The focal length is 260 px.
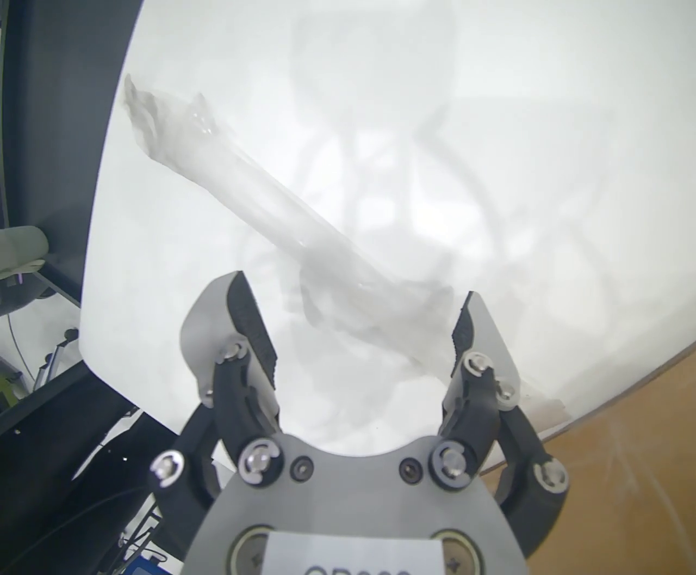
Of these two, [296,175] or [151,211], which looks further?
[151,211]

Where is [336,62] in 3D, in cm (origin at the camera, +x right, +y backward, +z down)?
(-0.9, -11.0, -9.8)

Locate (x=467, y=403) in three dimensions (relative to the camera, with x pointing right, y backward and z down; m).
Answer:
(0.033, -0.075, 0.034)

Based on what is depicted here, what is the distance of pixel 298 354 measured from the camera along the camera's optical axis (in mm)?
182

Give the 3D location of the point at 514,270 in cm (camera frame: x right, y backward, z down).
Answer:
(8.0, -12.9, -0.8)

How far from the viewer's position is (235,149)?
134 mm

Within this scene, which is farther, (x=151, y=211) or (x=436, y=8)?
(x=151, y=211)

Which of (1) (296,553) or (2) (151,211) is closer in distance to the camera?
(1) (296,553)

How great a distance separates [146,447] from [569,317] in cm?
89.8

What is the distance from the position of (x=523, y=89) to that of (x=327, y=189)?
0.307 ft

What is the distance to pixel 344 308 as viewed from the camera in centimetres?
15.9

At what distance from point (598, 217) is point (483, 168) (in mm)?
57

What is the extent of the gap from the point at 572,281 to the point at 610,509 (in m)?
0.115

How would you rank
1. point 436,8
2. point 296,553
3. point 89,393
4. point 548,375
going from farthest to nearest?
point 89,393
point 548,375
point 436,8
point 296,553

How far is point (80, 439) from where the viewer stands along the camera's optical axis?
0.494 metres

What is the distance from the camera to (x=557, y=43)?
90 mm

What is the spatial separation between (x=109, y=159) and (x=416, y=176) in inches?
7.40

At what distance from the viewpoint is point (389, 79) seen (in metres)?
0.108

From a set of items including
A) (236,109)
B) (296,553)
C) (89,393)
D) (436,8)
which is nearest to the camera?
(296,553)

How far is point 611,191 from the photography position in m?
0.106

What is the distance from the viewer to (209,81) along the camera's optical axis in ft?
0.404

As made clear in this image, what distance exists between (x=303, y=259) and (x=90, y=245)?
174 mm

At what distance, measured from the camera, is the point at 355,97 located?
0.114 metres
